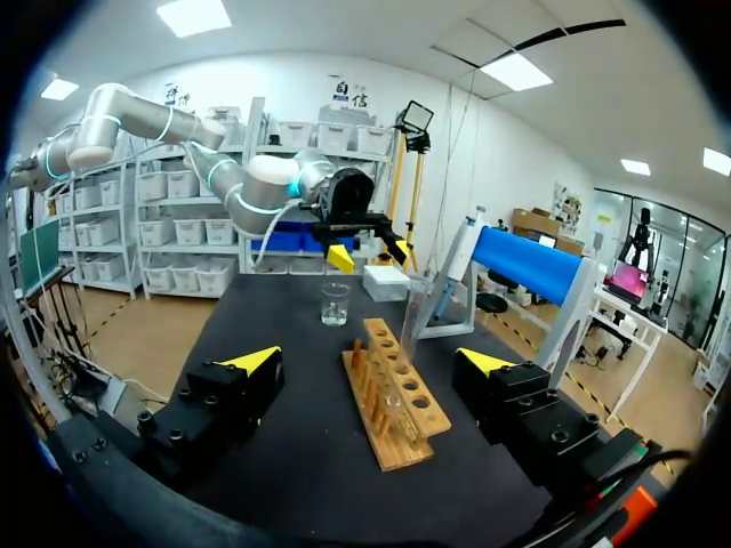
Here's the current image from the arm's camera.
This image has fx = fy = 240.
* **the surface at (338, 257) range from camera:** 1.0 ft.
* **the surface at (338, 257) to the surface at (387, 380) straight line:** 0.6 ft.
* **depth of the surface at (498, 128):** 8.4 ft.
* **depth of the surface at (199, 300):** 6.1 ft.
